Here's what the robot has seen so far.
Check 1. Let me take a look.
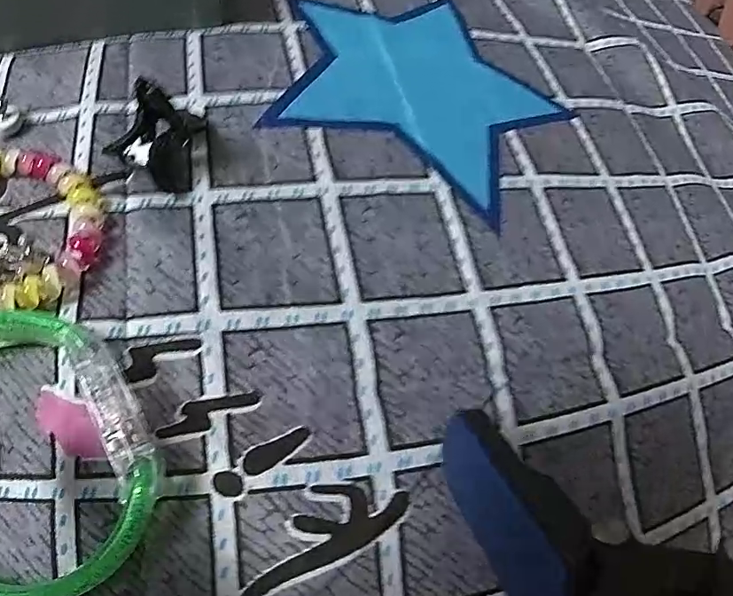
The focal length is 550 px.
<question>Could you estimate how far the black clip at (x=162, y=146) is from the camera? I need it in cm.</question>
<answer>The camera is 14.5 cm from the black clip at (x=162, y=146).</answer>
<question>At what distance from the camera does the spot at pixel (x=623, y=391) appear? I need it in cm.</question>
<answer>15.9 cm, roughly.</answer>
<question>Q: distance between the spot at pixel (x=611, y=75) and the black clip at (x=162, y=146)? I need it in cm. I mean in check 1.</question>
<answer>Roughly 22.1 cm in a straight line.</answer>
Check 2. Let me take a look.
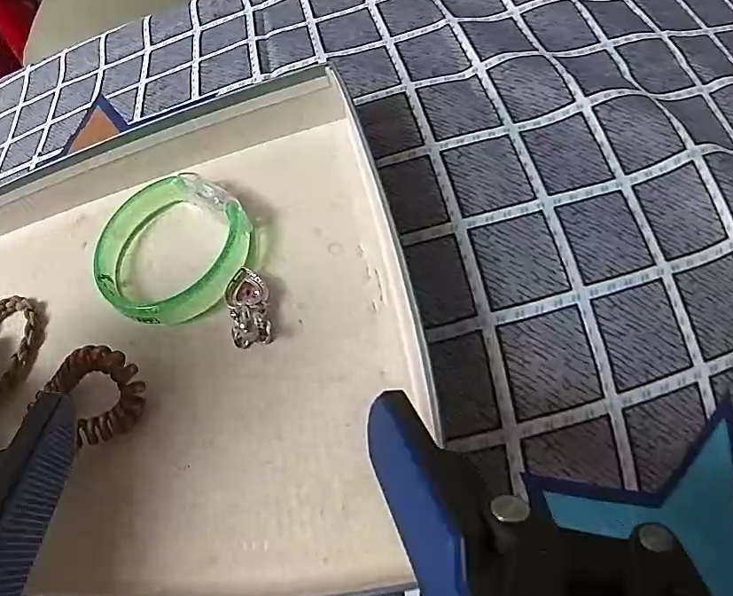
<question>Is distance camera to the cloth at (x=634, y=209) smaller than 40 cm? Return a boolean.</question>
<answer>true</answer>
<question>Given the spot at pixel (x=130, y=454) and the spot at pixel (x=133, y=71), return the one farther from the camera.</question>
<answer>My answer is the spot at pixel (x=133, y=71).</answer>
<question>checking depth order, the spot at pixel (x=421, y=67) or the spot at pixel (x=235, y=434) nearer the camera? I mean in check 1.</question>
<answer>Going with the spot at pixel (x=235, y=434).</answer>
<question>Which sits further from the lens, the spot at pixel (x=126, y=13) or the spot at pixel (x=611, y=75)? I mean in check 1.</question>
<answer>The spot at pixel (x=611, y=75) is the more distant one.</answer>
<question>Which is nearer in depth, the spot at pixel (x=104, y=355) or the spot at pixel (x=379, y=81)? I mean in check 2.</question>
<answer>The spot at pixel (x=104, y=355) is in front.</answer>
